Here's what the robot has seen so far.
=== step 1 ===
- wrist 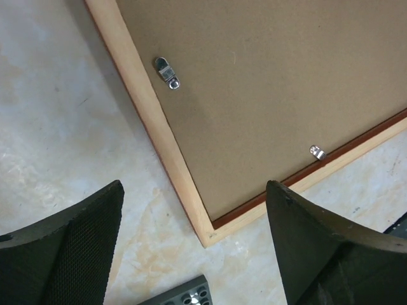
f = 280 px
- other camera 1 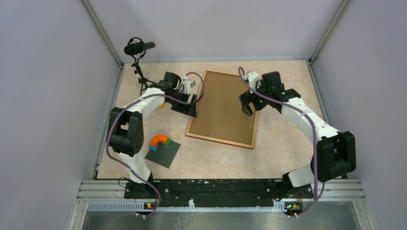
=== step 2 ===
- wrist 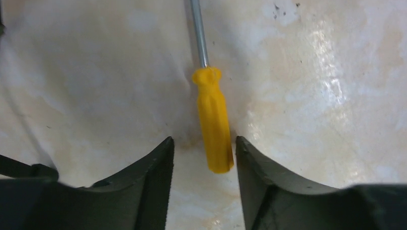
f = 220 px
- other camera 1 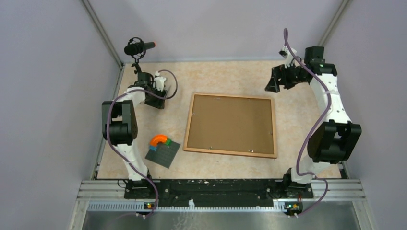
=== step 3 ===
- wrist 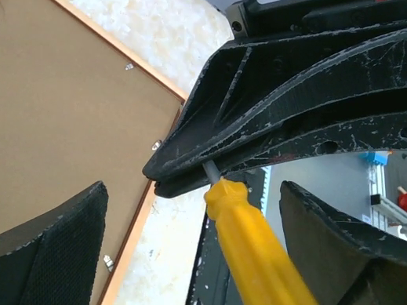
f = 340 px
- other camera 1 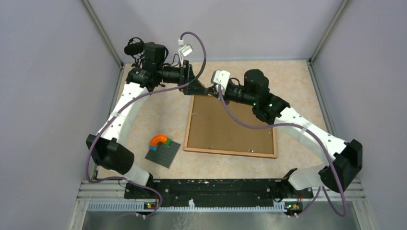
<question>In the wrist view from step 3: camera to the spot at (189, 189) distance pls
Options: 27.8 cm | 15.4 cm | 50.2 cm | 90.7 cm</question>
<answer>15.4 cm</answer>
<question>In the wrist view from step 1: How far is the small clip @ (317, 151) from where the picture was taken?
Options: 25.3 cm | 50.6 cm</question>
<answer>25.3 cm</answer>
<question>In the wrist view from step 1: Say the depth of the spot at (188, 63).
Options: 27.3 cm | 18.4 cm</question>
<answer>18.4 cm</answer>
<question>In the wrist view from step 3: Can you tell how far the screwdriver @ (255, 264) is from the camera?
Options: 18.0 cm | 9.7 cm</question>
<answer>9.7 cm</answer>
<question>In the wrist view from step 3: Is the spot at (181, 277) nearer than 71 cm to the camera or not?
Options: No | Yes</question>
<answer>Yes</answer>
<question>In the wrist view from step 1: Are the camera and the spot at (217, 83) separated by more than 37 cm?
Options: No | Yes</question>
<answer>No</answer>
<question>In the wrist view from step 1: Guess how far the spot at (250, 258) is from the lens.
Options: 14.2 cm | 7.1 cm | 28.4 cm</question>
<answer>28.4 cm</answer>
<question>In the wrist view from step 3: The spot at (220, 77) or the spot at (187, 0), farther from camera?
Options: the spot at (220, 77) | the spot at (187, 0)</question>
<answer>the spot at (187, 0)</answer>
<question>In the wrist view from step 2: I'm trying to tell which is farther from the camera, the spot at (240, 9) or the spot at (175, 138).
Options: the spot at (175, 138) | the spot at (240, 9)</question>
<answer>the spot at (175, 138)</answer>
